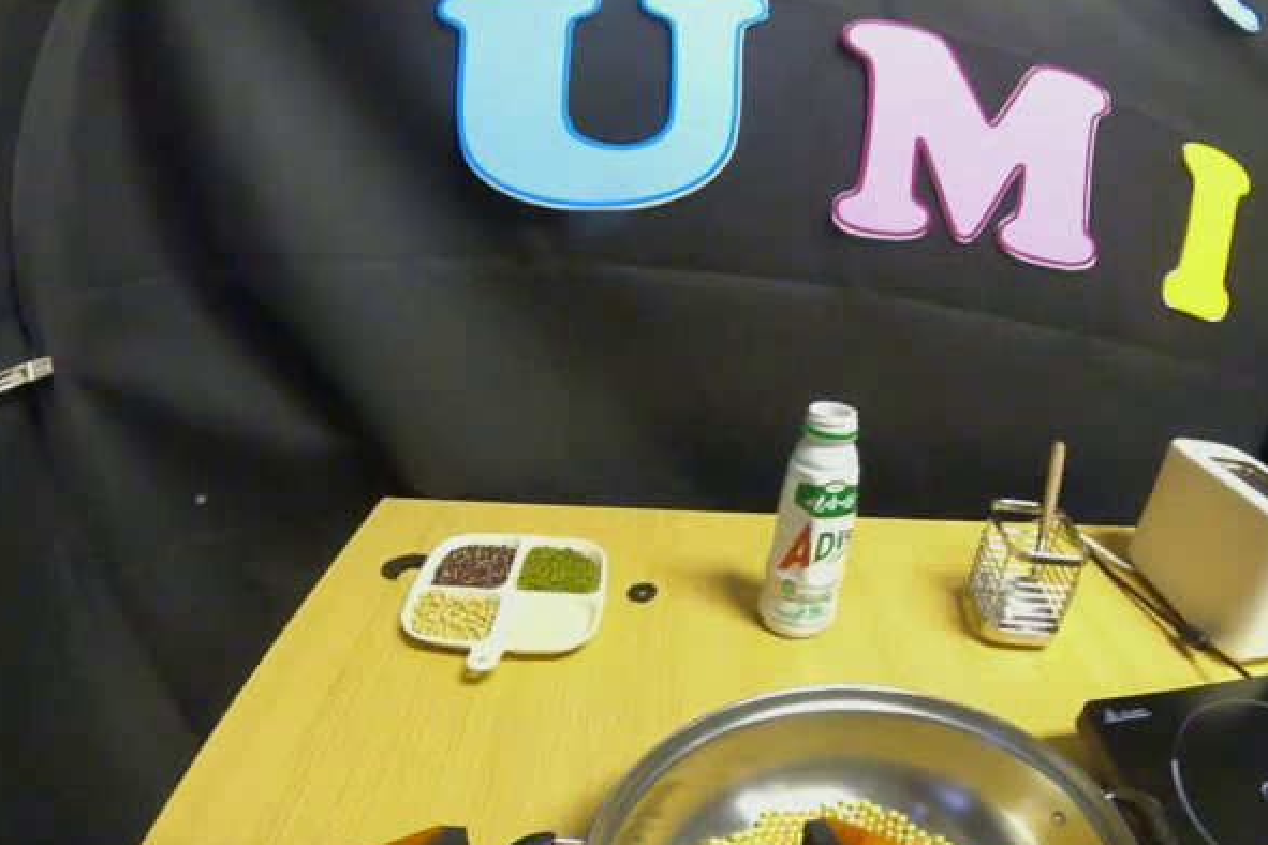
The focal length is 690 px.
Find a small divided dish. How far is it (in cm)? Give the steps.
Position in the image: (470, 610)
Edges: (404, 603), (603, 603)
Size in pixels = 603 − 404 = 199 px
Actual size ≈ 16.4 cm
Depth = focal length × actual size ÷ size in pixels = 690 × 16.4 ÷ 199 = 56.9 cm
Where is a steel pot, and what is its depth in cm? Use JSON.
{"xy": [794, 749], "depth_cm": 37.2}
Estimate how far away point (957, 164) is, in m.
0.612
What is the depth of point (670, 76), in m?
0.558
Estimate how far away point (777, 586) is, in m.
0.535
